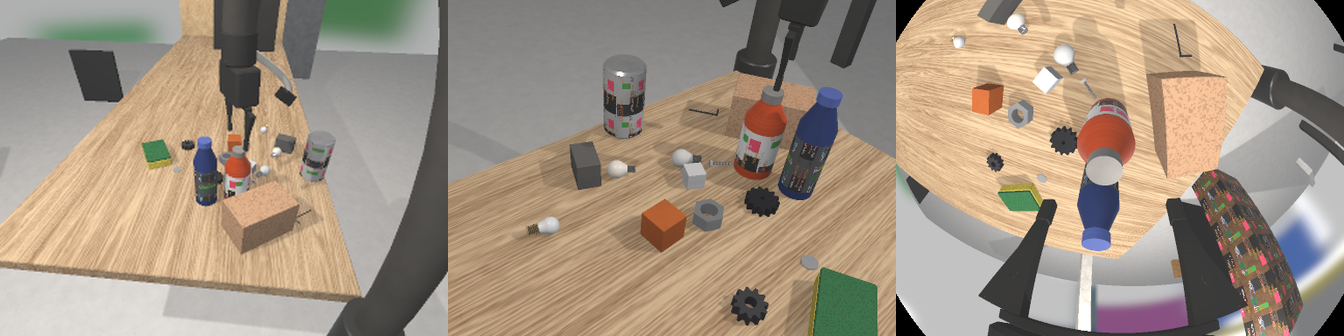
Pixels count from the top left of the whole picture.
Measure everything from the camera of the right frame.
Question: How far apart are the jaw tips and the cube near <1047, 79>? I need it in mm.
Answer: Approximately 180 mm.

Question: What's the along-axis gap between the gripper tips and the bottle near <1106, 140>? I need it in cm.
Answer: 4.9 cm from the fingertips.

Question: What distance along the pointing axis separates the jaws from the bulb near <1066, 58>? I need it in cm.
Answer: Something like 14.0 cm.

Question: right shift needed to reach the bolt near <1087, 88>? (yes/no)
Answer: no

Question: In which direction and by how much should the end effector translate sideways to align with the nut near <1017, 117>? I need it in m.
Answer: 0.165 m left, more or less.

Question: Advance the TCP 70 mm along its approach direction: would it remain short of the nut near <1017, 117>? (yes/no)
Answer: yes

